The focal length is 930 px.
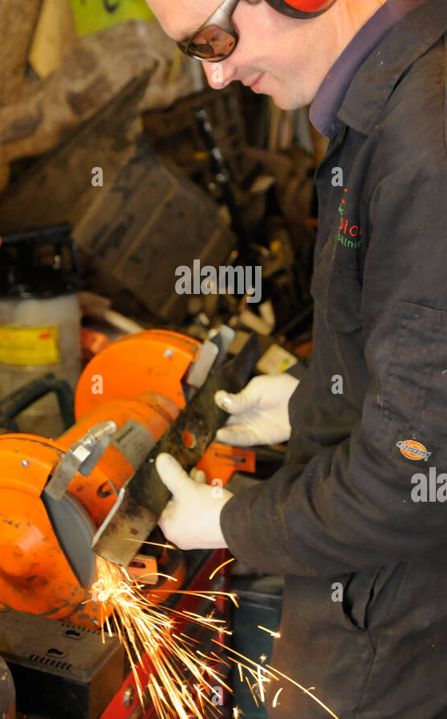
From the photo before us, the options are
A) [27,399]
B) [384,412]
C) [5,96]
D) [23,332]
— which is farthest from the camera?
[5,96]

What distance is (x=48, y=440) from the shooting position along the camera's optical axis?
191 centimetres

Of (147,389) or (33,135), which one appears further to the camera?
(33,135)

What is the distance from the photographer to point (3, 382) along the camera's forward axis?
3.39 metres

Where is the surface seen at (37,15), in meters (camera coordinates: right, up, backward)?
(-0.86, 1.58, -4.21)

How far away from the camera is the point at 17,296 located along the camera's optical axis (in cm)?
324

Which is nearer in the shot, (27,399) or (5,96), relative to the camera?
(27,399)

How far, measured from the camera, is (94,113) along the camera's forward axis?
4.21 m

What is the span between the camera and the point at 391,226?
56.2 inches

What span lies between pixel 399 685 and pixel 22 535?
2.59 feet

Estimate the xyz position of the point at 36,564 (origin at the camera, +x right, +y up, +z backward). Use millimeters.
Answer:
(-379, -414, -1903)

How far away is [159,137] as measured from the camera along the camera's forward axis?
4939 mm

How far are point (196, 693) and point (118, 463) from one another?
0.73 m

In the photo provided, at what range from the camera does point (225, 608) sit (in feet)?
8.23

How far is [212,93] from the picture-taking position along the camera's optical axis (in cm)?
537

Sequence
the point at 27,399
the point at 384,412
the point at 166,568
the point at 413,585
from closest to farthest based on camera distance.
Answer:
the point at 384,412, the point at 413,585, the point at 166,568, the point at 27,399

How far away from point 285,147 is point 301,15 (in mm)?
4998

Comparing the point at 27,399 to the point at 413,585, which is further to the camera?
the point at 27,399

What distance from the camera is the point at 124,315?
4106 mm

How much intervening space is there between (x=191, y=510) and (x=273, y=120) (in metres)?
5.10

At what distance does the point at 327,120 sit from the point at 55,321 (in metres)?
1.86

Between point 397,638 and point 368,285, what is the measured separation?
700 mm

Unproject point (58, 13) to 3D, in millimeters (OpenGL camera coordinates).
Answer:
(-776, 1628, -4315)
